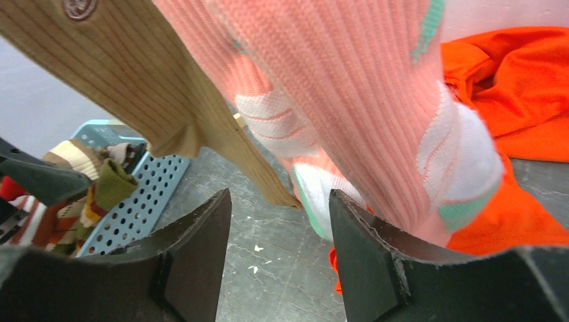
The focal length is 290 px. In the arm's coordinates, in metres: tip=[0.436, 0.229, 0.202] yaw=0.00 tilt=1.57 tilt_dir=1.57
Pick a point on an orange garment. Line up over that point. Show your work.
Orange garment: pixel (504, 65)
Where the gripper would land: (337, 292)
Error right in the image ≈ 0.228 m
Error up in the image ≈ 0.214 m
Image right, in the arm's axes = (cos(yaw), sin(yaw)) = (cos(0.00), sin(0.00)) = (1.000, 0.000)
Image up, in the arm's axes = (-sin(yaw), cos(yaw)) = (0.000, 1.000)
Move = error right × image right + error up × image up = 0.228 × (1.000, 0.000) + 0.214 × (0.000, 1.000) = (0.228, 0.214) m
New position = tip + move = (0.436, 0.229) + (0.228, 0.214) = (0.664, 0.443) m
Length of the move = √(0.228² + 0.214²) = 0.313 m
Lined up already (within 0.02 m)? 0.313 ≥ 0.02, so no
